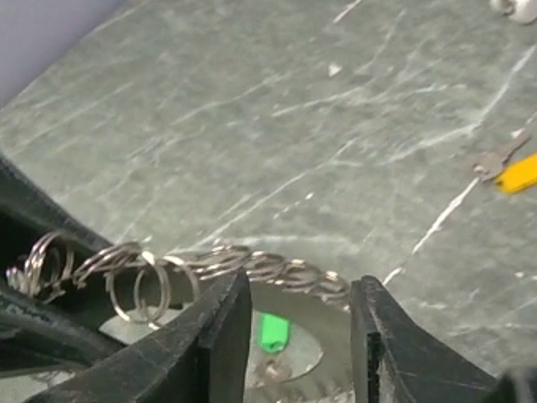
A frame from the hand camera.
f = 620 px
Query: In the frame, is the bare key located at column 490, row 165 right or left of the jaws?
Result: right
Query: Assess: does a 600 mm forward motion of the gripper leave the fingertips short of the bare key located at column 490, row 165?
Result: no
